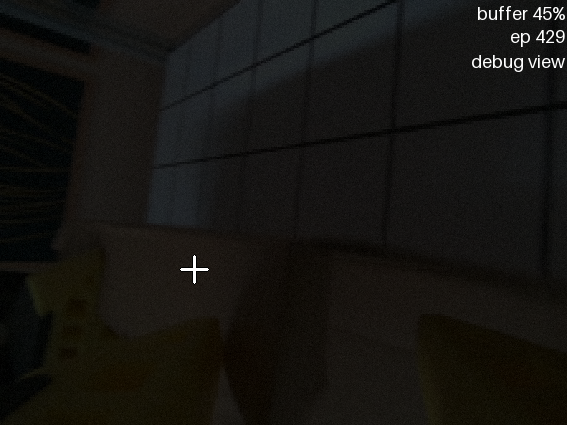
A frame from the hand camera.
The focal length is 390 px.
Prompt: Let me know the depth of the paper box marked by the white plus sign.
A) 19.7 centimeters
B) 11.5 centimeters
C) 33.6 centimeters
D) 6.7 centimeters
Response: B)

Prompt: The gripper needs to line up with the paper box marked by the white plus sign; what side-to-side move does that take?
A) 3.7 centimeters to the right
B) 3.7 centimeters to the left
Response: B)

